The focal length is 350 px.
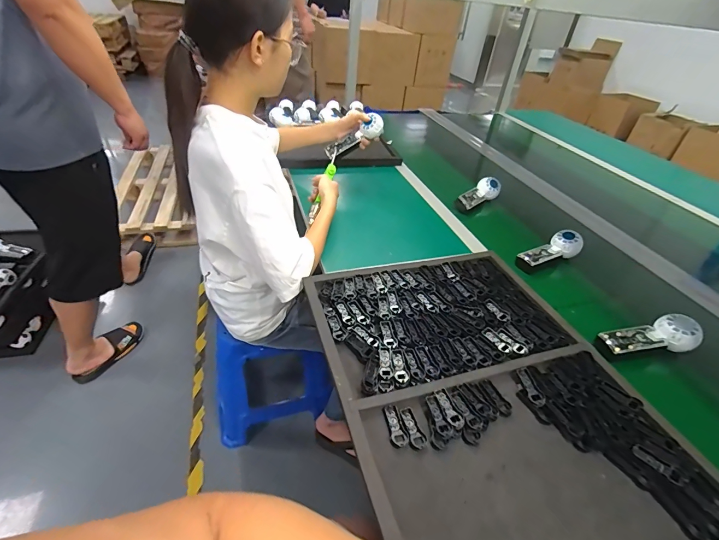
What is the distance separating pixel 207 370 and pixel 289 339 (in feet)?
1.85

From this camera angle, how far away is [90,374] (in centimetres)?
123.5

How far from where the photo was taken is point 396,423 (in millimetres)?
467

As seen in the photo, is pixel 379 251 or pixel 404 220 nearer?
pixel 379 251

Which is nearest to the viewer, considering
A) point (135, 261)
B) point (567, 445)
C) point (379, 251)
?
point (567, 445)

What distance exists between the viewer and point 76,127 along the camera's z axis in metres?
0.90

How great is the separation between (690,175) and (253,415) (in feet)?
8.33

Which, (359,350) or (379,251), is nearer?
(359,350)

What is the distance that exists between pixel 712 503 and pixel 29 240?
2.06 metres

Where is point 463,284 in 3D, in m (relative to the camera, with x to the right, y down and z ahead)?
(0.199, 0.028, 0.679)

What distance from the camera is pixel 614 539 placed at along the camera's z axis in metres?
0.38

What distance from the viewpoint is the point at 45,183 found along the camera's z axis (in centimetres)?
94.6

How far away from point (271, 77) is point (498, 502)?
0.74 meters

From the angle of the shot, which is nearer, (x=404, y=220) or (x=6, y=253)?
(x=404, y=220)

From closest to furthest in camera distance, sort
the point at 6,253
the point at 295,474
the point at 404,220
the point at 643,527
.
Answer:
the point at 643,527 < the point at 404,220 < the point at 295,474 < the point at 6,253

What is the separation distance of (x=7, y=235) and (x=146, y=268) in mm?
539

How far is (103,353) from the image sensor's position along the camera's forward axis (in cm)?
124.6

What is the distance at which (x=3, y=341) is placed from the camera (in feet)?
4.12

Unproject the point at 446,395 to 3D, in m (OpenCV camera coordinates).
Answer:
(0.121, 0.176, 0.492)

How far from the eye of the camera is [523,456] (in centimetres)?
45.0

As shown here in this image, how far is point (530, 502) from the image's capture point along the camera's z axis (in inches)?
15.88

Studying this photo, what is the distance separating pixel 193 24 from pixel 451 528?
810mm

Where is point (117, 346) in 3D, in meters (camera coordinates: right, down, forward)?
(-0.879, 0.277, 1.284)
